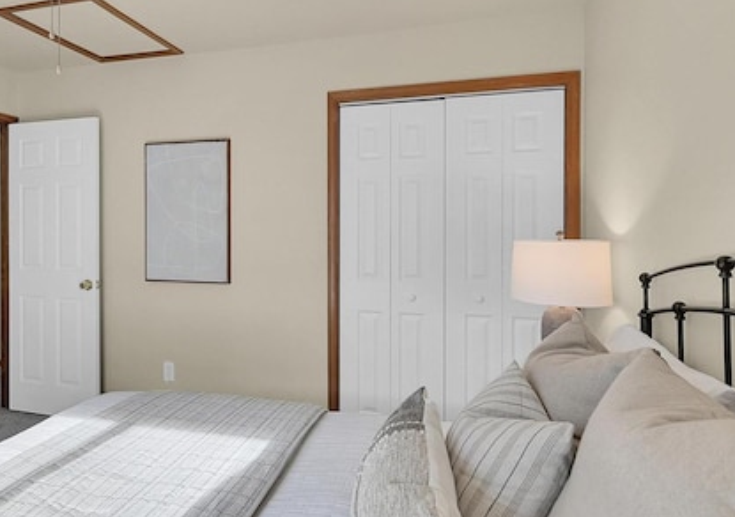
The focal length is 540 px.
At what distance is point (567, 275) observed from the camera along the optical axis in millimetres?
2189

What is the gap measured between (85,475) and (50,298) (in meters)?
2.63

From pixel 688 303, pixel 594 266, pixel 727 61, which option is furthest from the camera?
pixel 594 266

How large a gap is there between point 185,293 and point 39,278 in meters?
1.13

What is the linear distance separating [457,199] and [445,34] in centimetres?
94

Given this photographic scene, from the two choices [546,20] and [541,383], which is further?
[546,20]

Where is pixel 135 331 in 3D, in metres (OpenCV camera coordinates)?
(-1.61, 0.51, 3.55)

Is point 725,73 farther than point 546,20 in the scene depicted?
No

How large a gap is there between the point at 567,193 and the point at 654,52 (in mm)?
1138

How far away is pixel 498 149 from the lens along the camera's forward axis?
3093 mm

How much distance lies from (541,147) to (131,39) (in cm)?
246

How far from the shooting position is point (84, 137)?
348cm

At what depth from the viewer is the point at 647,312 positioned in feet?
6.27

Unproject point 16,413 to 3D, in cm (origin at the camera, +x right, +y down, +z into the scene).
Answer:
(-252, 111, 358)

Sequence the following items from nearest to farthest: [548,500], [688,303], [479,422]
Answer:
[548,500] → [479,422] → [688,303]

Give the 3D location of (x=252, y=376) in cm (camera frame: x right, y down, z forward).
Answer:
(-75, 76, 339)

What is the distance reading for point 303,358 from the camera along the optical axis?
3.33m

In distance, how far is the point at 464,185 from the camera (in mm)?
3124

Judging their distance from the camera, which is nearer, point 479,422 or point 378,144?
point 479,422

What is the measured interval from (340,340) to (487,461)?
7.45 feet

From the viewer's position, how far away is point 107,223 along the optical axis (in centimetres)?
356

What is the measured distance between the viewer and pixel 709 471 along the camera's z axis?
0.74m

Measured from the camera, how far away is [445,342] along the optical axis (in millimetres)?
3181
